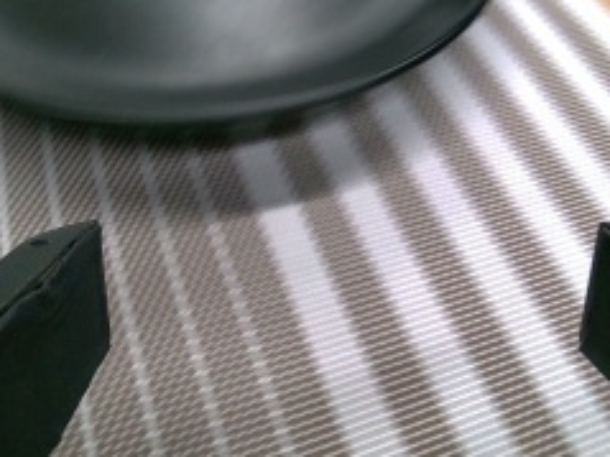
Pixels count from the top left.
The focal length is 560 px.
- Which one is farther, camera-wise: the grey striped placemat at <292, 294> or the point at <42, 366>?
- Farther: the grey striped placemat at <292, 294>
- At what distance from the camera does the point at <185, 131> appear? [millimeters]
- About 161 millimeters from the camera.
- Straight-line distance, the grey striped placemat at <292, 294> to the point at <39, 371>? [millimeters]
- About 73 millimeters.
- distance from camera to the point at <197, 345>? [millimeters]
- Maybe 126 millimeters.
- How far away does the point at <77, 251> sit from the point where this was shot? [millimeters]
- That's 78 millimeters.
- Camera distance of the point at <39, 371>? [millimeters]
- Roughly 68 millimeters.
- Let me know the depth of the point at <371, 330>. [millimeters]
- Its depth is about 131 millimeters.
